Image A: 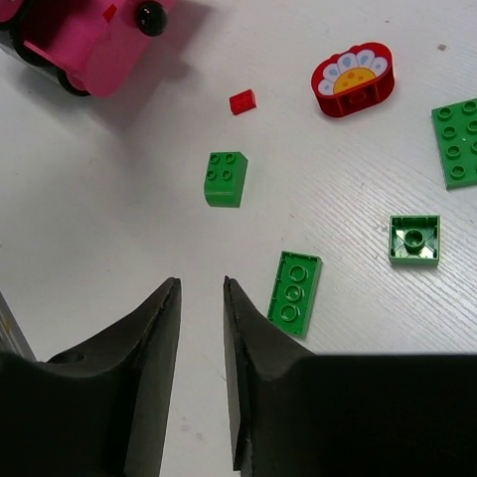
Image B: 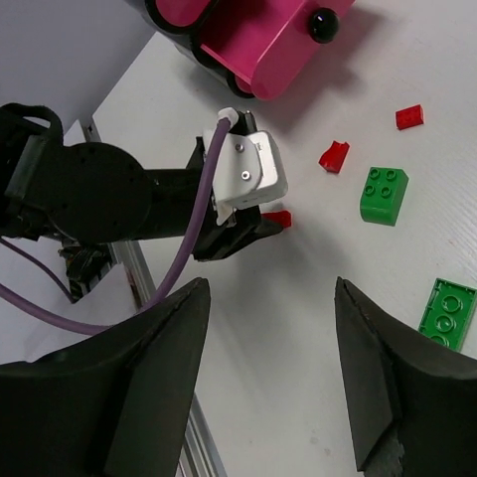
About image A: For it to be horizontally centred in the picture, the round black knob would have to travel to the right.
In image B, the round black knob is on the right.
